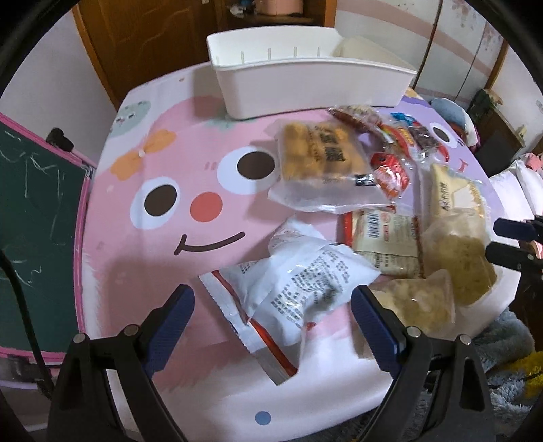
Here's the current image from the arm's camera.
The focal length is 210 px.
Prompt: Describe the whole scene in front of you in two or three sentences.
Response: A table with a pink, cartoon-like face design holds a number of packets, some in clear wrapping, gathered mostly on its right side. A white open container sits at the far end, and the black fingers of the gripper reach in from the bottom of the view. Wooden furniture and some clutter can be seen around the table.

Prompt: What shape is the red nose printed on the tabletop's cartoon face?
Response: It is round.

Prompt: I'd like the distance from the camera to the white crinkled packet at (294,282). I need it in inches.
Response: 4.8in

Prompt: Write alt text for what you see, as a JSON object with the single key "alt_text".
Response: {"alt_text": "A robot gripper over a table with a pink cartoon face design, wrapped packets and a white open container."}

